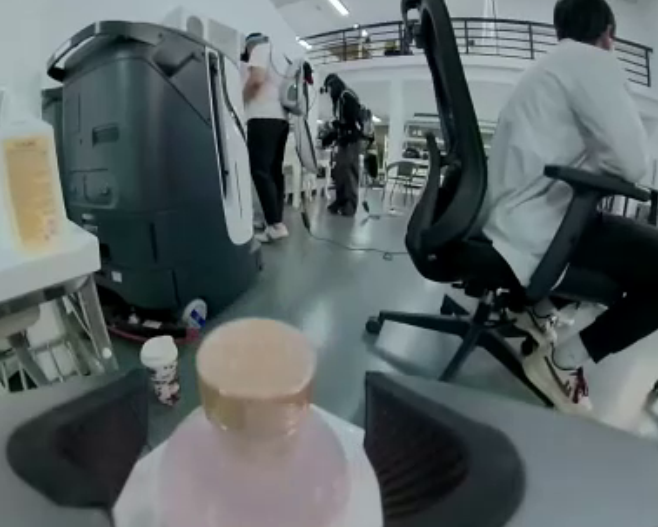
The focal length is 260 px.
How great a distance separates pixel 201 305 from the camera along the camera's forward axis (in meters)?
0.864

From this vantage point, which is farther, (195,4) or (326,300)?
(195,4)

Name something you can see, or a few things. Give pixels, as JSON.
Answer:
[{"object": "pink bottle", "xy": [258, 487]}]

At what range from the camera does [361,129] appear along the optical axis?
2616mm

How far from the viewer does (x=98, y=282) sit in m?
0.682

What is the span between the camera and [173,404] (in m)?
0.579

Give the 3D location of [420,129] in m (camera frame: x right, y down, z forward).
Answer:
(1.935, -2.597, 4.978)

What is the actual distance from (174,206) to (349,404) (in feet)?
2.596

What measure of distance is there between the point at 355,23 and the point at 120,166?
22.396 ft

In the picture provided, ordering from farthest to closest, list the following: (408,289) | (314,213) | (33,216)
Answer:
(314,213) → (408,289) → (33,216)

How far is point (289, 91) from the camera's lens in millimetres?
1583

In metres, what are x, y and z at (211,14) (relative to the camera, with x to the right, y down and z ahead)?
(-0.942, -2.370, 1.678)

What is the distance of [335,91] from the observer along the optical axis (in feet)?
7.898

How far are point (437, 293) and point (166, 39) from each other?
1.628 metres

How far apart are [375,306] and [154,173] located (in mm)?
1072

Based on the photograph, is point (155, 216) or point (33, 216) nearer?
point (33, 216)

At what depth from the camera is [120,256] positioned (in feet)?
2.108

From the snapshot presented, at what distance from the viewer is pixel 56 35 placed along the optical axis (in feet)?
2.184
